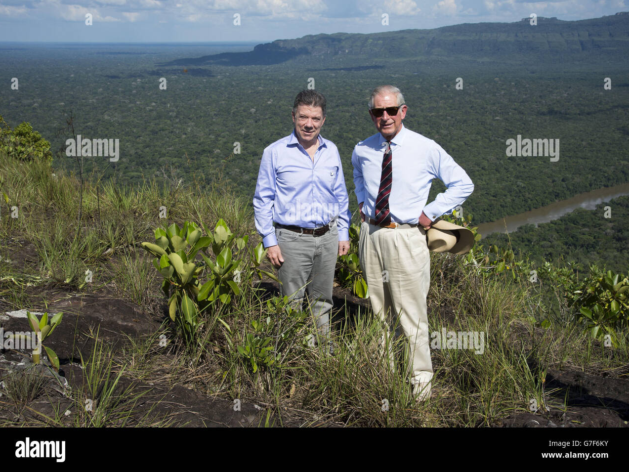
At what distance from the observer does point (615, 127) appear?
66.9 meters

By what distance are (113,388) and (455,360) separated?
1859mm

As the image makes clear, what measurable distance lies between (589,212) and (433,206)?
3909 cm

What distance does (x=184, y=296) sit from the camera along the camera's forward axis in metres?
2.63

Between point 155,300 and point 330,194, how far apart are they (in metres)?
1.39

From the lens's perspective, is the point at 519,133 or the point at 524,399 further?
the point at 519,133

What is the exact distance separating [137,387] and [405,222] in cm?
163

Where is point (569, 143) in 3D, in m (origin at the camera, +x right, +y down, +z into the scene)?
(29.79, -10.83, 59.16)

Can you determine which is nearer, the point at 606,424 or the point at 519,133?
the point at 606,424

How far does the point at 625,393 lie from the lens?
3033 mm

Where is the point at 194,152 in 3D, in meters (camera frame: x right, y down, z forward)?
(-8.98, -6.21, 37.80)

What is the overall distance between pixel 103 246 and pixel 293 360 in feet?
6.91

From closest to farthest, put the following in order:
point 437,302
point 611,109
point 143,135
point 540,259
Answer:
point 437,302 → point 540,259 → point 143,135 → point 611,109

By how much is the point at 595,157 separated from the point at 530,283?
55.9 meters

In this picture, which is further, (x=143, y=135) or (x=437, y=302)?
(x=143, y=135)

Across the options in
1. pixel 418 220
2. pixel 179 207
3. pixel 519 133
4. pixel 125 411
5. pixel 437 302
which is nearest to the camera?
pixel 125 411

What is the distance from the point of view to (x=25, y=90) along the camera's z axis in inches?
2765

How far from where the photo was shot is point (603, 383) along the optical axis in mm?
3152

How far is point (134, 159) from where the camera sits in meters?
34.8

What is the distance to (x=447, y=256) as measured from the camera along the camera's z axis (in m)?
4.39

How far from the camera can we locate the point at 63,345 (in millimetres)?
2715

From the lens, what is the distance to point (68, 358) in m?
2.65

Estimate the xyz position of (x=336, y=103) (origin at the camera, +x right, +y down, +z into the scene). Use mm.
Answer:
(3204, -19158, 72956)
